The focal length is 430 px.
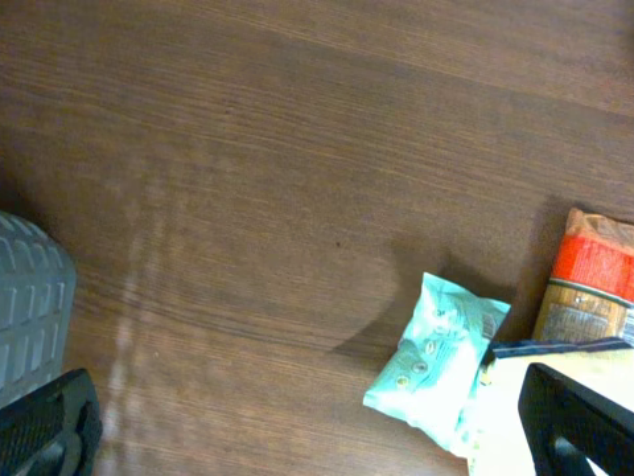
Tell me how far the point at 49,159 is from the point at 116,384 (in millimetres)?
202

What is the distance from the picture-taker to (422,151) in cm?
38.9

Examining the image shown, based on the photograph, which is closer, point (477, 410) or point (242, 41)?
point (477, 410)

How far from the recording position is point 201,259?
14.58 inches

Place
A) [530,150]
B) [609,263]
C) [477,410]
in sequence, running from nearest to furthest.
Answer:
[477,410] < [609,263] < [530,150]

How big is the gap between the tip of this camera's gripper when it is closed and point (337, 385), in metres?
0.29

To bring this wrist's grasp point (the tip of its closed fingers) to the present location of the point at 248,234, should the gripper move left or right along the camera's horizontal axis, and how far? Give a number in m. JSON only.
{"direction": "left", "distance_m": 0.058}

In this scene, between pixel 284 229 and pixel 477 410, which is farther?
pixel 284 229

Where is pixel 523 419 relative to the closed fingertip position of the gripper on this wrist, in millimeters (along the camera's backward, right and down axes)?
(3, 47, 5)

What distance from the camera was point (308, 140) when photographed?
383mm

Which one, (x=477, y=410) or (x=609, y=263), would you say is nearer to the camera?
(x=477, y=410)

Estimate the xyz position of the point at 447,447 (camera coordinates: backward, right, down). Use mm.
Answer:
(-343, 104, 168)

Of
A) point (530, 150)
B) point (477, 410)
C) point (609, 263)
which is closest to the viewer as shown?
point (477, 410)

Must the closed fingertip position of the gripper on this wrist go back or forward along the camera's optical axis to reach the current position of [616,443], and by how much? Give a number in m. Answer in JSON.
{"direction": "back", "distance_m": 0.030}

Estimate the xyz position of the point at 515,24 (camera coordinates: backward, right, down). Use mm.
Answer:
(-400, 185, -199)

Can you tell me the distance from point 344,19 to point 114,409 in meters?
0.40

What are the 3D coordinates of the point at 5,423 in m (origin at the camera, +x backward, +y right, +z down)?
(-0.068, -0.051, 0.030)

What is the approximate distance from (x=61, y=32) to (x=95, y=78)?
5.2 centimetres

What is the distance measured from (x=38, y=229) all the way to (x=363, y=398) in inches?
11.89

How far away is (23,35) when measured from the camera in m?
0.37

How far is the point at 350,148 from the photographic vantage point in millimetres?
385

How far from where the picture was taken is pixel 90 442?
91 millimetres

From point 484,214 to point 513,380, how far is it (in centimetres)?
15.0

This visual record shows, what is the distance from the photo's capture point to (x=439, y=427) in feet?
1.10

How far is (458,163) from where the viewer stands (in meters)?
0.39

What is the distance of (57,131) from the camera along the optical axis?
36.8 cm

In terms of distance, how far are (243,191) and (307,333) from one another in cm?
13.6
